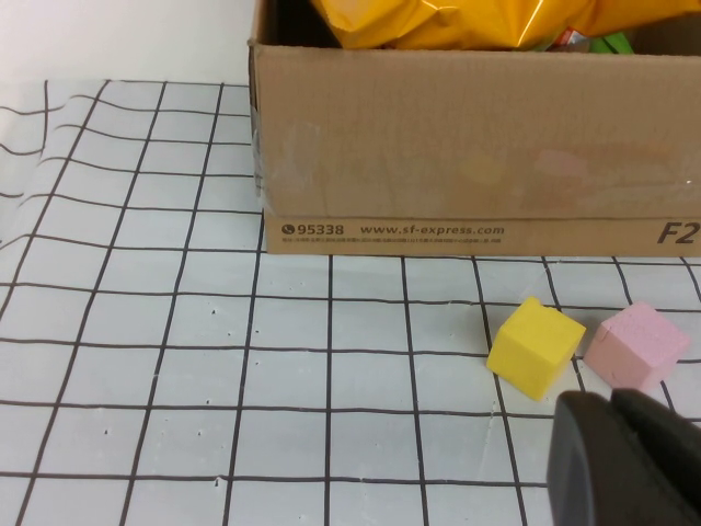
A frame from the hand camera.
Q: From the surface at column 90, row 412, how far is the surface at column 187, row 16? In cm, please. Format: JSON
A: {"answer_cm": 35.2}
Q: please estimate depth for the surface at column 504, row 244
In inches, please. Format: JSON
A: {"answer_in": 17.9}
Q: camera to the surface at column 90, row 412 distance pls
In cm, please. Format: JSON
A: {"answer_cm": 36.5}
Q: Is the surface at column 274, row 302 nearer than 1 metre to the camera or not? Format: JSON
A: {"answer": true}
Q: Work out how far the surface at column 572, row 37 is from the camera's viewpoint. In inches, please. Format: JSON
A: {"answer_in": 15.7}
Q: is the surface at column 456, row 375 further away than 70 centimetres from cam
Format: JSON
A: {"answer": false}
